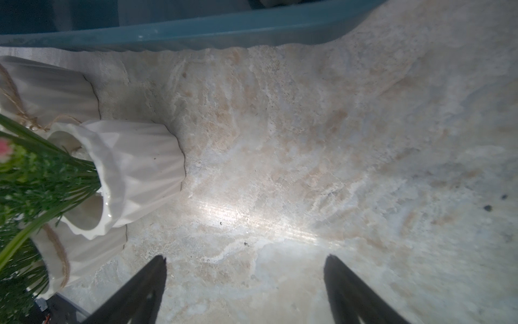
Measure the sideways offset of the potted gypsophila at (47,181) from the jaws.
5 inches left, roughly.
In the wrist camera, up or down from the end effector centerline, how far is the potted gypsophila at (47,181)?
Just 1 inch up.
